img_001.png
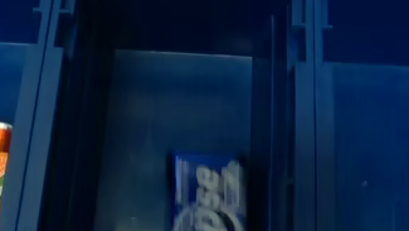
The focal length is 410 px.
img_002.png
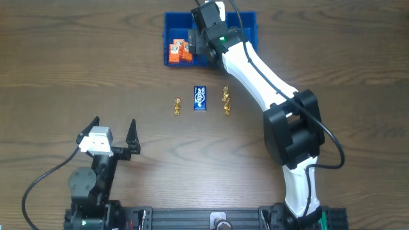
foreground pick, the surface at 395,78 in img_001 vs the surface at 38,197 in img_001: the surface at 38,197 in img_001
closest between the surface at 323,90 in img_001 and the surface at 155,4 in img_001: the surface at 323,90 in img_001
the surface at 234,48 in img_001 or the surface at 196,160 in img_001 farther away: the surface at 234,48 in img_001
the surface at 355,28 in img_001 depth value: 0.205 meters
